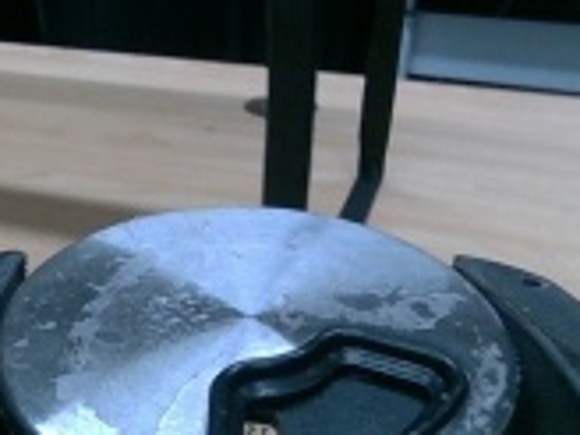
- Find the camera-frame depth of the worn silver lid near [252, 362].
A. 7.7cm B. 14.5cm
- A
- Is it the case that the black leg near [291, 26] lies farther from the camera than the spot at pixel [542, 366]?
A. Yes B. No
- A
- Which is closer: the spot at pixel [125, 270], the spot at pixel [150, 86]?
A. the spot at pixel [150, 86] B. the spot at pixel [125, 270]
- B
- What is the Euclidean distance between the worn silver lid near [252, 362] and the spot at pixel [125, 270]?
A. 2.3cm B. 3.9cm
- A
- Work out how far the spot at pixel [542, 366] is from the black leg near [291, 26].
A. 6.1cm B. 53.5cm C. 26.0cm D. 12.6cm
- D
